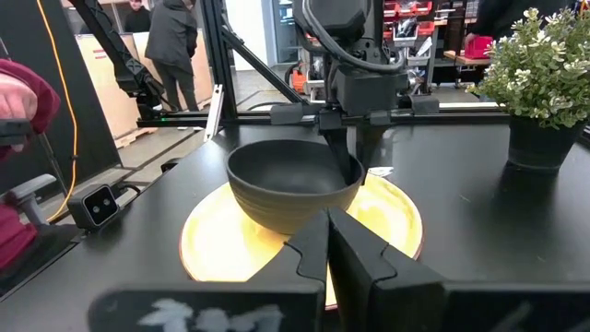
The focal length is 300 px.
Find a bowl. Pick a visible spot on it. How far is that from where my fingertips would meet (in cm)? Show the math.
Where the fingertips would meet: pixel (325, 219), depth ≈ 10.9 cm
Bowl: pixel (288, 183), depth ≈ 37.7 cm
Ahead = object depth - fingertip depth = 37.7 - 10.9 = 26.8 cm
Right of the fingertips ≈ -2.1 cm
Down from the fingertips ≈ 0.1 cm
Total distance = sqrt(ahead^2 + right^2 + down^2) = sqrt(26.8^2 + (-2.1)^2 + 0.1^2) = 26.9 cm
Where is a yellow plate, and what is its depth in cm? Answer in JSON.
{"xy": [228, 245], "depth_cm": 32.0}
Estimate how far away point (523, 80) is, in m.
0.364
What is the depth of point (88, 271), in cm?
32.1
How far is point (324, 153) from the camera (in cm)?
37.2
